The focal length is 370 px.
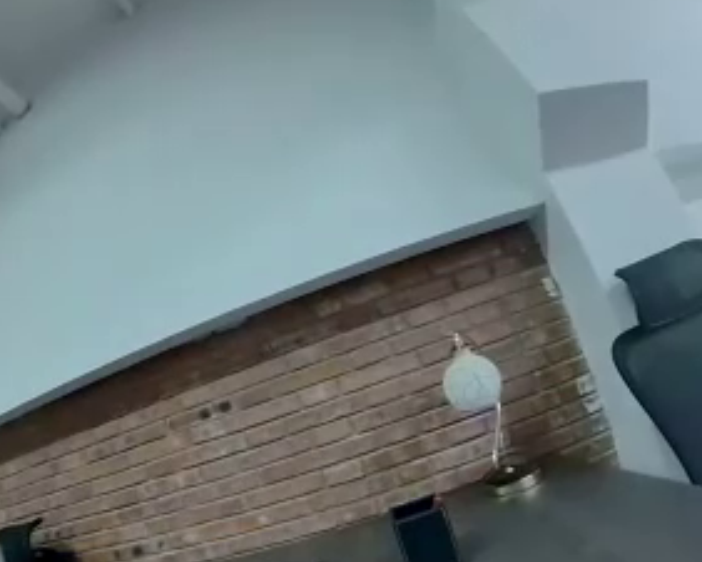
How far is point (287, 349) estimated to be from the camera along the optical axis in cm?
107.3

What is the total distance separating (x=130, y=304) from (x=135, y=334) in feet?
0.315

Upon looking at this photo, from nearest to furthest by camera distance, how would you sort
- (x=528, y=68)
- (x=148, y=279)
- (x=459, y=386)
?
(x=459, y=386)
(x=528, y=68)
(x=148, y=279)

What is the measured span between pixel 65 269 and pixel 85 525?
2.887 feet

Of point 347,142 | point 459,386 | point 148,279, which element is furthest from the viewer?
point 347,142

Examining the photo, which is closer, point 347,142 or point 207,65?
point 347,142

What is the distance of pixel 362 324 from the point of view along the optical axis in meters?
1.086

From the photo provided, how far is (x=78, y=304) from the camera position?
102.1cm

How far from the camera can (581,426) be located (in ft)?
3.115

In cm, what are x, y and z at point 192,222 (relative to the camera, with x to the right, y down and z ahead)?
(-45.9, -18.8, 108.1)

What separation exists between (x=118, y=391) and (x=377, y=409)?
2.758ft

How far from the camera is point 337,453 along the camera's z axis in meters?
0.959

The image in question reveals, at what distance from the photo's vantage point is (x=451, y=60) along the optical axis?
1213mm

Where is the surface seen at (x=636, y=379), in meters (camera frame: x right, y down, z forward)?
(0.616, 0.173, 0.695)

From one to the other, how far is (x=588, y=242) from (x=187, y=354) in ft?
3.870

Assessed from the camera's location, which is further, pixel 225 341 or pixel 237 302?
pixel 225 341

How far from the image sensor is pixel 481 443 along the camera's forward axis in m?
0.950

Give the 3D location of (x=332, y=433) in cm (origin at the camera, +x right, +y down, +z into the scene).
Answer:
(-4.8, 42.1, 98.0)

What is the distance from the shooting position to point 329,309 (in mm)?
1107

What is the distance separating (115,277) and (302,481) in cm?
83.8

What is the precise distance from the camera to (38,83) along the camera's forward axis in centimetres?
146.3

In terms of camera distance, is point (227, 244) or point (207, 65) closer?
point (227, 244)

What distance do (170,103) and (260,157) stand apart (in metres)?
0.471
